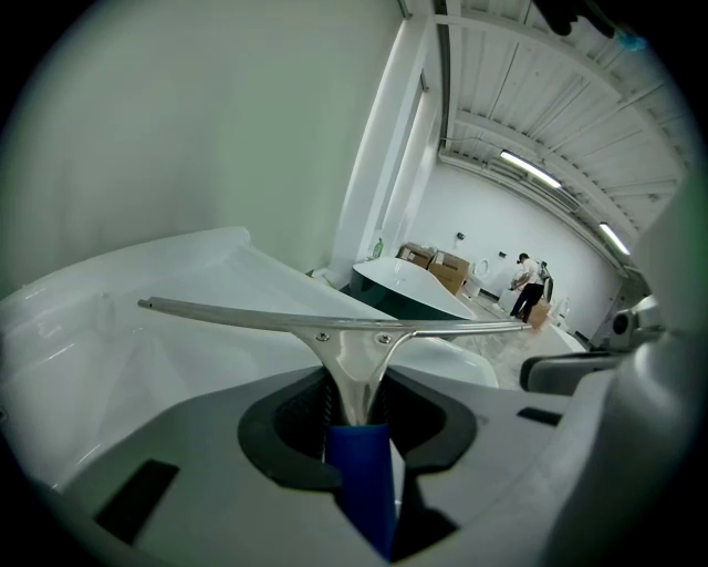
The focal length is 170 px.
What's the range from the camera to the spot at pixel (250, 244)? 32.6 centimeters
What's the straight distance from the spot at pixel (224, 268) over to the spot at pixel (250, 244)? 8.5 centimeters
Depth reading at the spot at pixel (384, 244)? 211.8 centimeters
